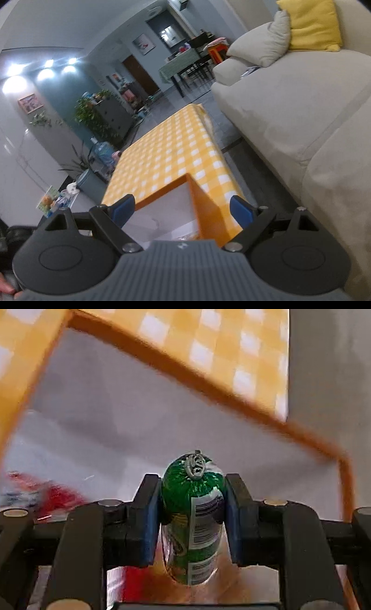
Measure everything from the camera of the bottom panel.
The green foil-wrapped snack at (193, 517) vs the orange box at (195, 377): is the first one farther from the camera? No
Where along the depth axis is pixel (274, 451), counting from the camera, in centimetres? 30.0 centimetres
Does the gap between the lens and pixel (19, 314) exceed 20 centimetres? Yes
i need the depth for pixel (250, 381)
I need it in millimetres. 449 millimetres
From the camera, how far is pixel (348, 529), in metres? 0.097 metres
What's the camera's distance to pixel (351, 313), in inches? 30.0 inches
